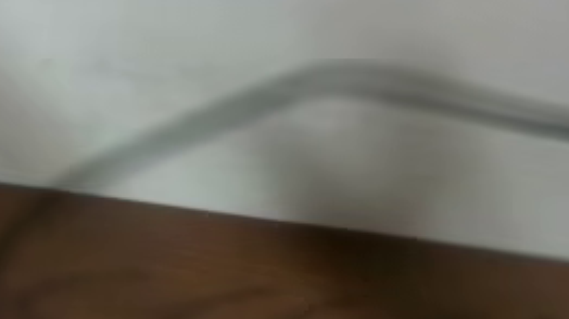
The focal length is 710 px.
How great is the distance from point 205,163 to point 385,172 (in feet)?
0.485

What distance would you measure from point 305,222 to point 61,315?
23.6 centimetres

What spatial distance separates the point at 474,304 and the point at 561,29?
279 mm

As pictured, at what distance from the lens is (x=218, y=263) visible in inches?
22.73

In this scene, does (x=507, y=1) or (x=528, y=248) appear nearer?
(x=507, y=1)

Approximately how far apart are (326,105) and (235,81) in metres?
0.073

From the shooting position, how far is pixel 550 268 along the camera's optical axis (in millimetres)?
742

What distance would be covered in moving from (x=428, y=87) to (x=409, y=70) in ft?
0.085

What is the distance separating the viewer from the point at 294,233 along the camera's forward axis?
631 mm

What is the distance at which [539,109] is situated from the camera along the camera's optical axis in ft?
1.824

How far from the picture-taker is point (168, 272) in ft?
1.812

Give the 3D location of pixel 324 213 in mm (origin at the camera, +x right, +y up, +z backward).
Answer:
(32, -47, -632)

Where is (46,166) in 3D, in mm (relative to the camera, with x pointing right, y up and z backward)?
(-184, -5, -524)

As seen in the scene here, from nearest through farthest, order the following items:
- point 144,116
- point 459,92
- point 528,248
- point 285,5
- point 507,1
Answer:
point 285,5, point 507,1, point 144,116, point 459,92, point 528,248

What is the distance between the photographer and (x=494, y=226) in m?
0.687

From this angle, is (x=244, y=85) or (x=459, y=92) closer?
(x=244, y=85)

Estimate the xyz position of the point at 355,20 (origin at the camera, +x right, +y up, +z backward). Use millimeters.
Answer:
(41, 86, -456)

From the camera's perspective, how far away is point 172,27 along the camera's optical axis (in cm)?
43.5

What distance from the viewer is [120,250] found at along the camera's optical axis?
545mm

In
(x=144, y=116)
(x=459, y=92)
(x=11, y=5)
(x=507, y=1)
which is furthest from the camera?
(x=459, y=92)

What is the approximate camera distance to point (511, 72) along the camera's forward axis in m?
0.520

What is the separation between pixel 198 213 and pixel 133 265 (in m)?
0.082

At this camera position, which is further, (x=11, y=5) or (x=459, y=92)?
(x=459, y=92)
